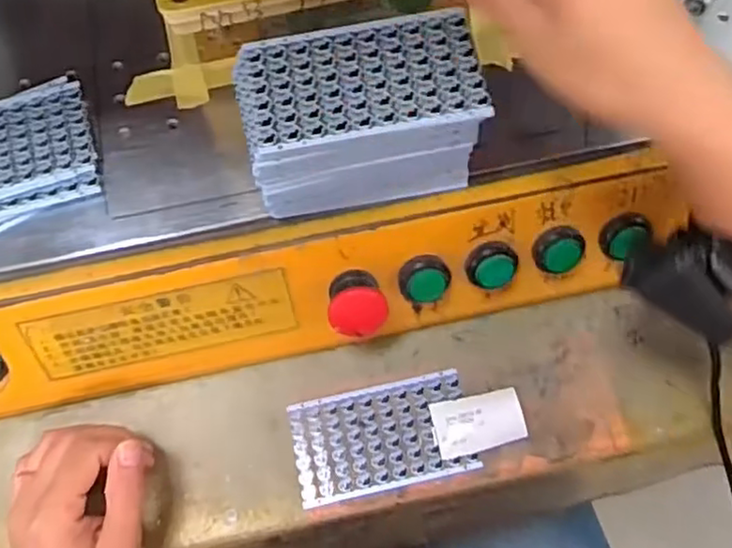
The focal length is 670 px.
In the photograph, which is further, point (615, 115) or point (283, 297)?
point (283, 297)

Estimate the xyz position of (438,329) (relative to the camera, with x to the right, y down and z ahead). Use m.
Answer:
(0.049, 0.038, 0.452)

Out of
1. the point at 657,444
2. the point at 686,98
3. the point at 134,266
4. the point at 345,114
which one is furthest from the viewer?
the point at 657,444

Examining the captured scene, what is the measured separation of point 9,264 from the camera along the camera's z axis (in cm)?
38.5

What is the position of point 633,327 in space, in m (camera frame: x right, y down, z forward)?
(0.181, 0.036, 0.452)

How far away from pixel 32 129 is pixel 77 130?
27mm

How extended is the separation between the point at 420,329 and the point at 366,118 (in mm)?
168

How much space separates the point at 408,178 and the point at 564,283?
0.429ft

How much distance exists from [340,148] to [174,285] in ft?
0.445

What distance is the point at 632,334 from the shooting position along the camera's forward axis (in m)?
0.451

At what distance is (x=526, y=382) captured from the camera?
1.449 ft

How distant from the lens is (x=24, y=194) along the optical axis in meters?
0.393

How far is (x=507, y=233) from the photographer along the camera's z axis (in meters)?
0.403

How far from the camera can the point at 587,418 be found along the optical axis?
0.431 meters

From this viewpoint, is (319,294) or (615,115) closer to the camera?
(615,115)

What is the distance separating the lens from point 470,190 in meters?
0.393

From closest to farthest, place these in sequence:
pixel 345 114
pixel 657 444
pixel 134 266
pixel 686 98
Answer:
pixel 686 98 → pixel 345 114 → pixel 134 266 → pixel 657 444

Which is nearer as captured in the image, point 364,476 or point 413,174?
point 413,174

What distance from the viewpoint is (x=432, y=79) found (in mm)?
331

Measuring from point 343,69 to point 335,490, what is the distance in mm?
253

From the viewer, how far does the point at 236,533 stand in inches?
16.24

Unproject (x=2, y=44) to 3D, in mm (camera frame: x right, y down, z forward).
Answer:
(-404, -255, 742)

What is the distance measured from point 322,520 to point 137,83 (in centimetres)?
29.6
